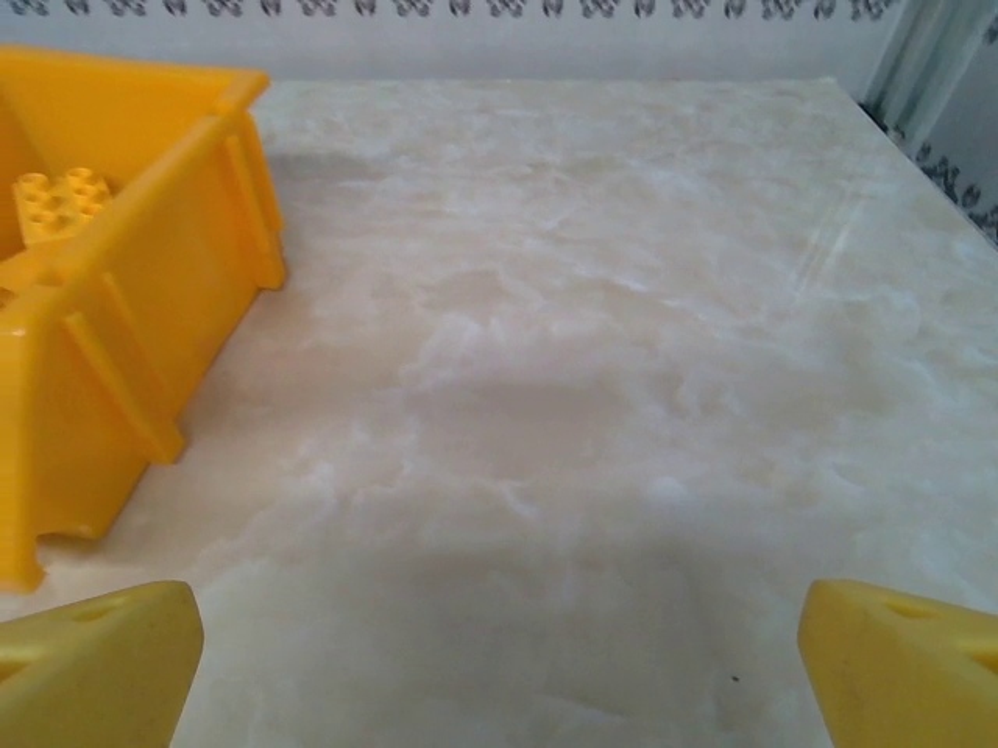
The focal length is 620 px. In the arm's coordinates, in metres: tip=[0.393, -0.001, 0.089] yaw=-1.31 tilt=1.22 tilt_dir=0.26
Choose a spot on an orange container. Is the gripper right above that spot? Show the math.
Orange container: at (130, 276)
Where the gripper would land: (501, 746)
Offset right in the picture: about -0.101 m
Offset up in the picture: about 0.097 m
Picture right, in the arm's axes = (cos(yaw), sin(yaw)) = (cos(-1.31), sin(-1.31)) = (0.258, -0.966)
Picture up, in the arm's axes = (-sin(yaw), cos(yaw)) = (0.966, 0.258)
Move = offset right * picture right + offset up * picture up = -0.101 * (0.258, -0.966) + 0.097 * (0.966, 0.258) = (0.068, 0.123) m
New position = tip + move = (0.393, -0.001) + (0.068, 0.123) = (0.461, 0.122) m
Length of the move = sqrt(0.068^2 + 0.123^2) = 0.141 m
Lined up (within 0.02 m)? 0.141 >= 0.02, so no
